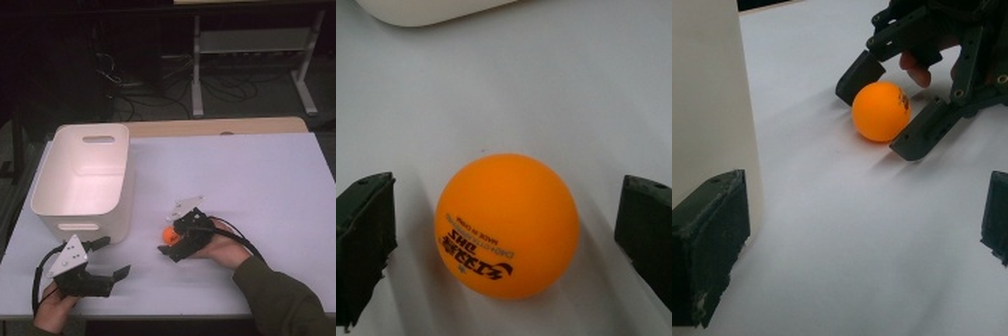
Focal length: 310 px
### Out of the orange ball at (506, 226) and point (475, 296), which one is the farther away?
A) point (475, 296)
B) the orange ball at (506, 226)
A) point (475, 296)

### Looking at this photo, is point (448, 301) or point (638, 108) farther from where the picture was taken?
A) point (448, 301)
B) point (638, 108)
B) point (638, 108)

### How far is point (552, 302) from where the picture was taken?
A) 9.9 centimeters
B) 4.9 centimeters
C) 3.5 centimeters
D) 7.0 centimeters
A) 9.9 centimeters

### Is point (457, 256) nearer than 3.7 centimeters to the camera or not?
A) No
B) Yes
A) No

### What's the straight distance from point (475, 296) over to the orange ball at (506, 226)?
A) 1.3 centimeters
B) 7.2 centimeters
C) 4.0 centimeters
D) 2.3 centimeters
C) 4.0 centimeters

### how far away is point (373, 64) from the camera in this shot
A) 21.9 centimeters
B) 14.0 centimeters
B) 14.0 centimeters

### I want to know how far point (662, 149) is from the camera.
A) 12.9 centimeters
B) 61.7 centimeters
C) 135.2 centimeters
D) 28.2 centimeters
A) 12.9 centimeters

